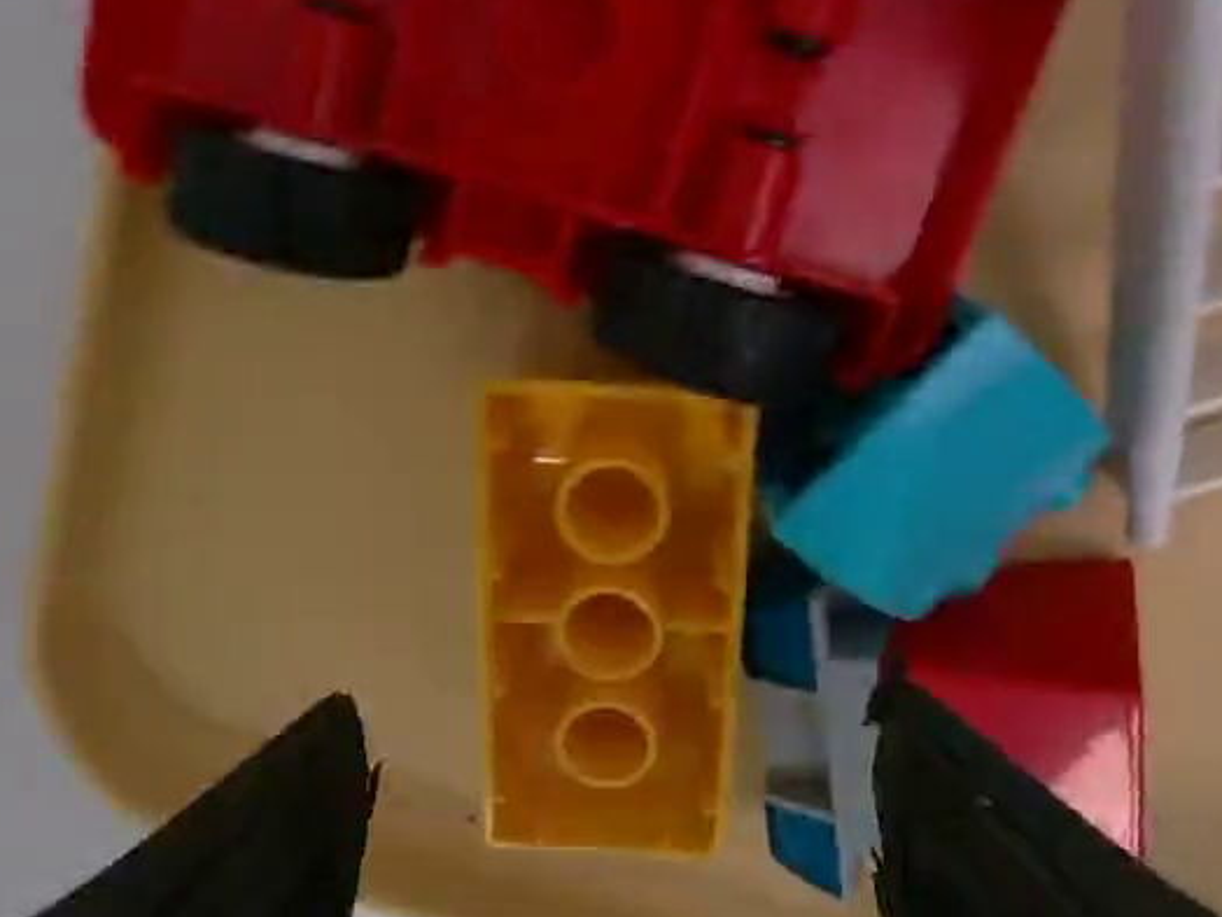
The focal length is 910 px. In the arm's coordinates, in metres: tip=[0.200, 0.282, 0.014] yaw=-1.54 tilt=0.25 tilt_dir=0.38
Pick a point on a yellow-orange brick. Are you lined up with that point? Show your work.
Yellow-orange brick: pixel (609, 617)
Spot straight below the gripper: (634, 649)
Error right in the picture ~ -0.004 m
Error up in the picture ~ 0.003 m
Picture right, in the arm's axes = (cos(yaw), sin(yaw)) = (cos(-1.54), sin(-1.54)) = (0.031, -1.000)
Picture up, in the arm's axes = (-sin(yaw), cos(yaw)) = (1.000, 0.031)
Move = error right * picture right + error up * picture up = -0.004 * (0.031, -1.000) + 0.003 * (1.000, 0.031) = (0.003, 0.004) m
Goal = tip + move = (0.200, 0.282) + (0.003, 0.004) = (0.203, 0.286) m
Length of the move = sqrt(0.003**2 + 0.004**2) = 0.005 m
Lined up (within 0.02 m)? 0.005 < 0.02, so yes
